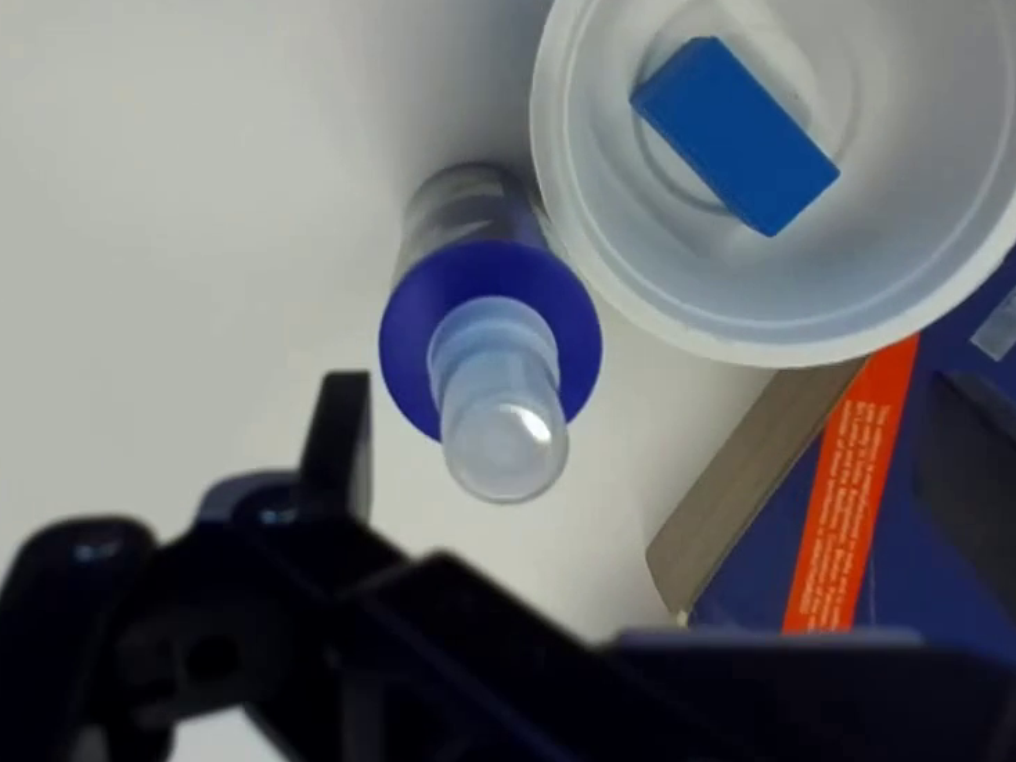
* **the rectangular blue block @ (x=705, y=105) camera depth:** 333 mm
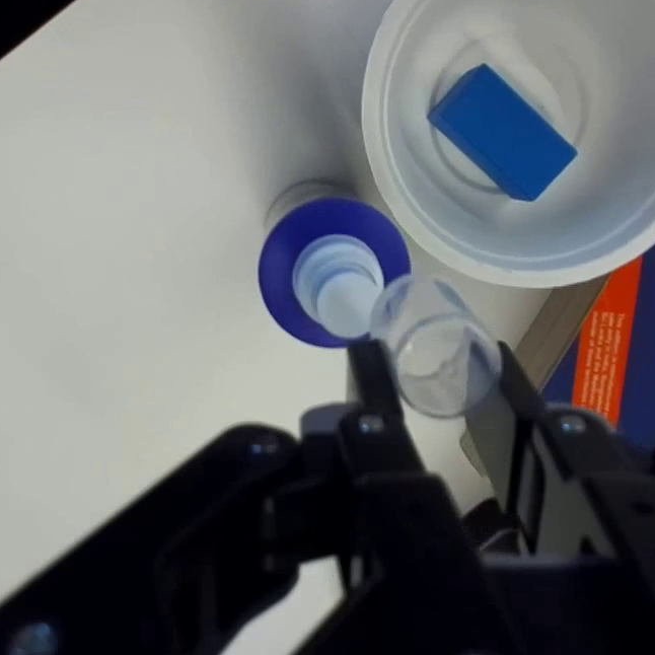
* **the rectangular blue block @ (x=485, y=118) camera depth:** 352 mm
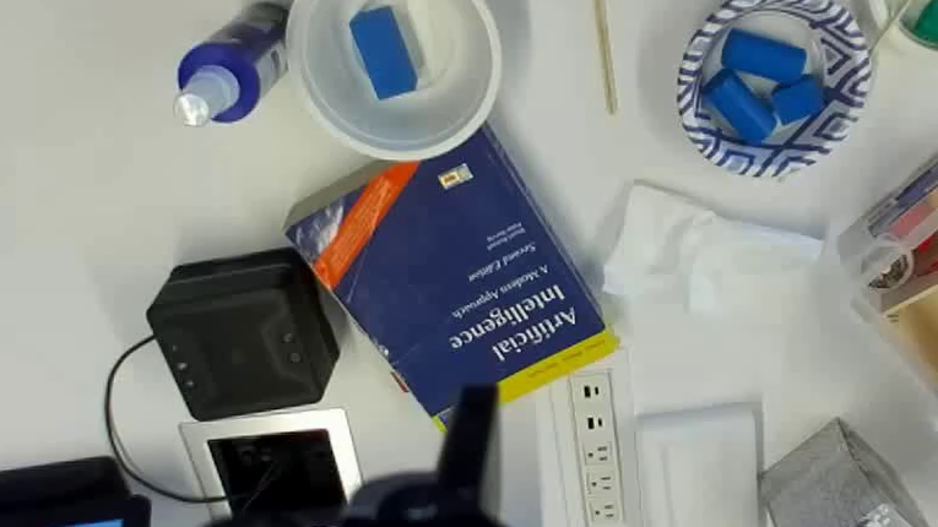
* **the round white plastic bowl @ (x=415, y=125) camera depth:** 704 mm
